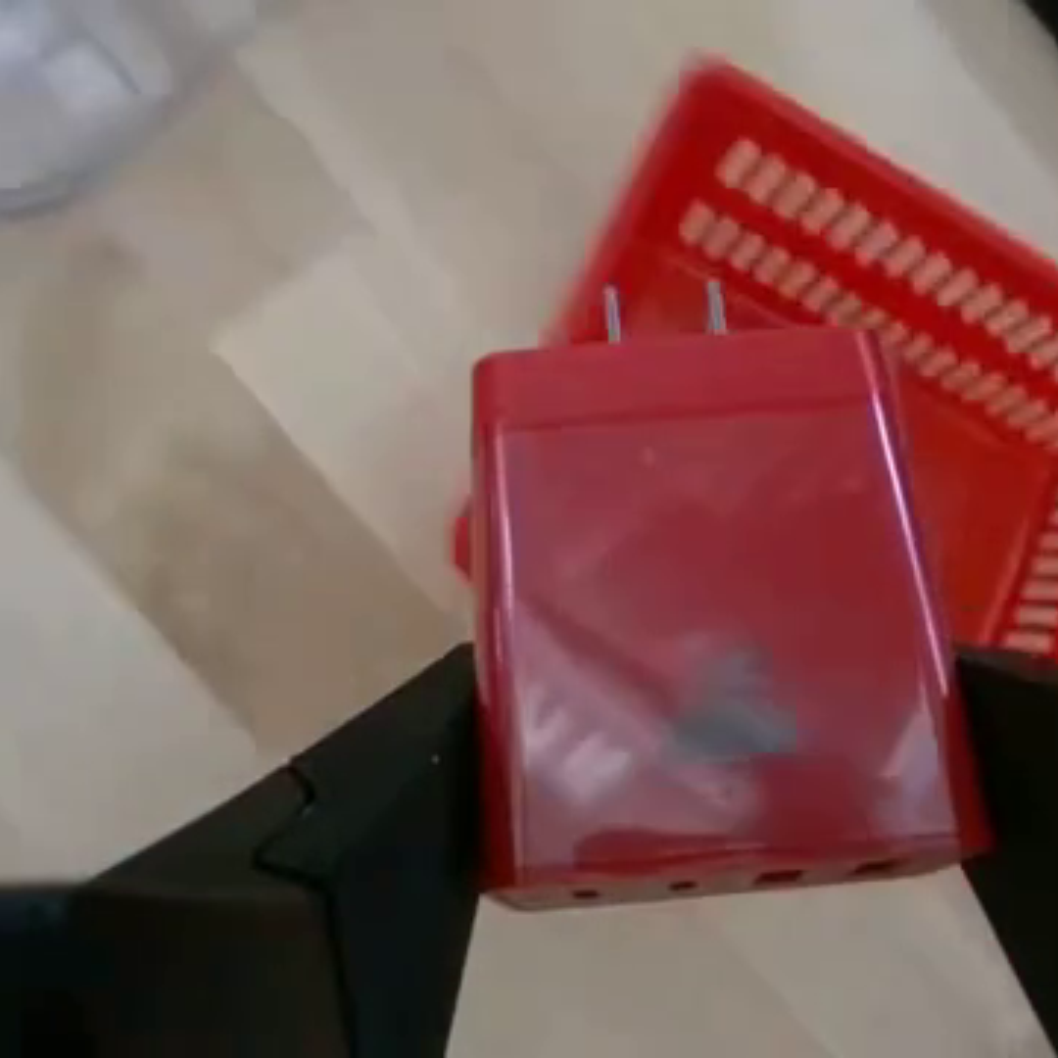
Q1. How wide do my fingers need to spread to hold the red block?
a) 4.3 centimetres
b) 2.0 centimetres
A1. a

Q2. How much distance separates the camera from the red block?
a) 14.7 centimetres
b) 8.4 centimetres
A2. b

